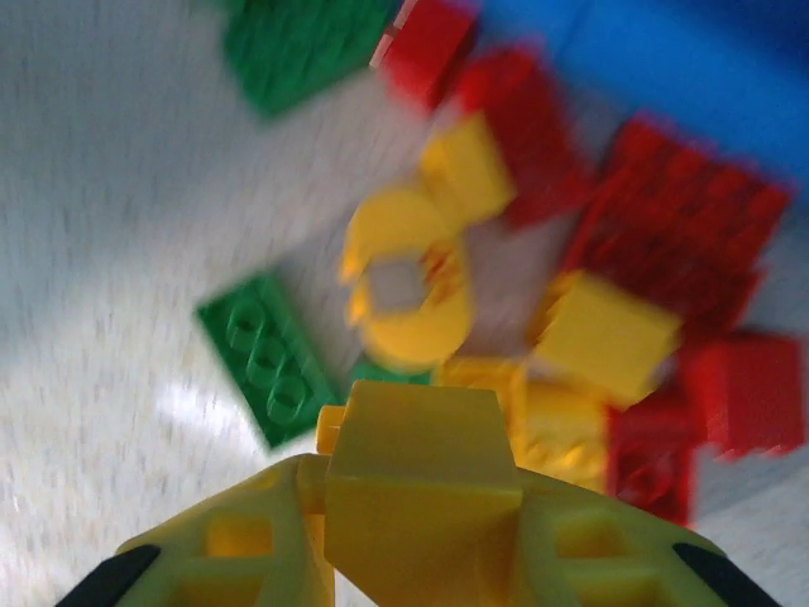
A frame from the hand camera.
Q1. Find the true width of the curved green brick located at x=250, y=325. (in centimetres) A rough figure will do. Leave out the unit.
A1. 3

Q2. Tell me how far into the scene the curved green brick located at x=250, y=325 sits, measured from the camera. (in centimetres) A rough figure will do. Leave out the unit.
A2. 19

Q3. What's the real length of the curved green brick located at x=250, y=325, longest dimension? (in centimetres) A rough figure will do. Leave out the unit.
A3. 6

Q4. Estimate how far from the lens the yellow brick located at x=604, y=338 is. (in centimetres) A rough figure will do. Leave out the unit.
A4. 17

